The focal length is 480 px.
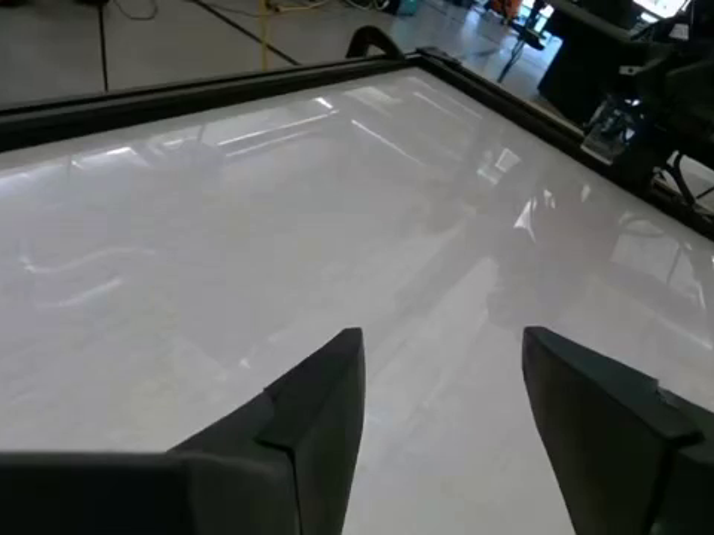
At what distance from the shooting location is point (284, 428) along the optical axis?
62 mm

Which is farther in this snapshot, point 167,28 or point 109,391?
point 167,28

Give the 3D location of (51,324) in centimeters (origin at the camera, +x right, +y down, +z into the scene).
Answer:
(-13.6, 2.6, 22.5)

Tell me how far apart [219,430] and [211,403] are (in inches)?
6.79

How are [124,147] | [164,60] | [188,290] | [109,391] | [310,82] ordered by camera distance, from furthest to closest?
[164,60]
[310,82]
[124,147]
[188,290]
[109,391]

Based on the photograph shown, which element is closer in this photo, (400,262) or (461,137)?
(400,262)

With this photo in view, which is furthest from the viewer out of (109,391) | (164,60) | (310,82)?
(164,60)

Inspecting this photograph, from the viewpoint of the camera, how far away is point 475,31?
3411 millimetres

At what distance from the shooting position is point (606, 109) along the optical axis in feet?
2.112

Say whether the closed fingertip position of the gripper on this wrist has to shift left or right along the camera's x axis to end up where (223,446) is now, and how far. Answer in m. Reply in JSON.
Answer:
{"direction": "left", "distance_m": 0.035}

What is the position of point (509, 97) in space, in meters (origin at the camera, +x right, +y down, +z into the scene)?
(0.233, -0.259, 0.718)

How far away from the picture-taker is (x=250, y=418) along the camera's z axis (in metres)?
0.065

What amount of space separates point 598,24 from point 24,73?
182.3cm

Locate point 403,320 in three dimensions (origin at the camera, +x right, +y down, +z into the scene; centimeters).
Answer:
(3.0, 3.4, 30.7)

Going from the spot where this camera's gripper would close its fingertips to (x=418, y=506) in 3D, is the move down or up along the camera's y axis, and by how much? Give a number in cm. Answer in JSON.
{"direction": "down", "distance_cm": 8.9}

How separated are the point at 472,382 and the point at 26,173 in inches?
11.28

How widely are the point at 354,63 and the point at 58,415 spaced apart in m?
0.523

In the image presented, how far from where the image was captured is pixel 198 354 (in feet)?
0.785

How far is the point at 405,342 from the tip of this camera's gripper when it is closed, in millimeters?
186

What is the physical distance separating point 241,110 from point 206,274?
0.212m

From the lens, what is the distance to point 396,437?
24.1 centimetres

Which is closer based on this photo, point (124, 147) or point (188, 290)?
point (188, 290)

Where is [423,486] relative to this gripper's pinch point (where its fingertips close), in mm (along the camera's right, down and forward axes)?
(12, 84, 117)

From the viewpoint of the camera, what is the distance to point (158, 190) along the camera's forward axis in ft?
1.043

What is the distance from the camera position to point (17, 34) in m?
1.901

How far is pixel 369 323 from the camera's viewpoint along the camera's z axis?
0.295 metres

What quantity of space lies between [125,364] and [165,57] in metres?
2.225
